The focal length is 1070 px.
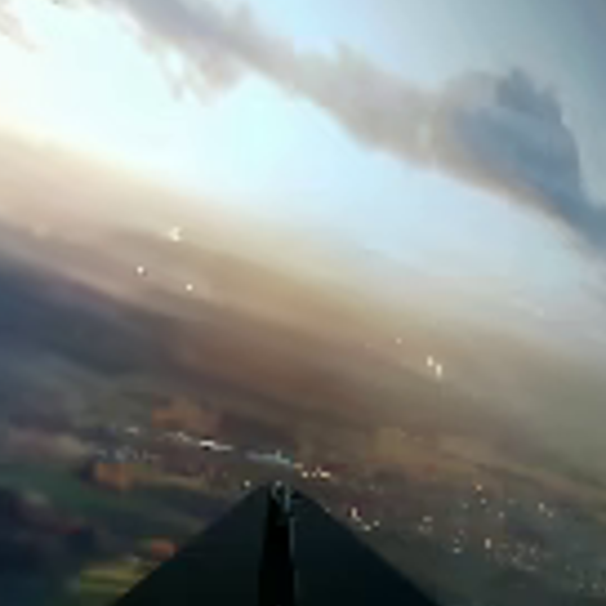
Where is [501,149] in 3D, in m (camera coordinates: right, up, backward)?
(0.106, 0.083, -0.583)

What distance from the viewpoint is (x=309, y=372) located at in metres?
0.52

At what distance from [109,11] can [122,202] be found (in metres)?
0.08

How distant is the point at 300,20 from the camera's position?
50.7cm

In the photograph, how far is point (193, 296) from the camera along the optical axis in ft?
1.59

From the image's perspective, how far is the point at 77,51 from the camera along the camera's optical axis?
0.45m

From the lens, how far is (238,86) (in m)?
0.49

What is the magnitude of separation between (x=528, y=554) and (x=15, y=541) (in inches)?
11.97

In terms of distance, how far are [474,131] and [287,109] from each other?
0.385 ft

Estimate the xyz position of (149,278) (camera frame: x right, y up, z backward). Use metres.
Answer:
(-0.068, 0.011, -0.472)

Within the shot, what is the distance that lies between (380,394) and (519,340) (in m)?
0.10

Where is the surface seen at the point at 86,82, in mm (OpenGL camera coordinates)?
(-91, 93, -450)

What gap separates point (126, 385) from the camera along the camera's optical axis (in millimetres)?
468

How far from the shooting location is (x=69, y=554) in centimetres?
45.5

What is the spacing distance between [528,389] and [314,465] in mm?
148

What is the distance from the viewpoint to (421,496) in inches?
22.26

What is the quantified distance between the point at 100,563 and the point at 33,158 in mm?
177

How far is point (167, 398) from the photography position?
1.573ft
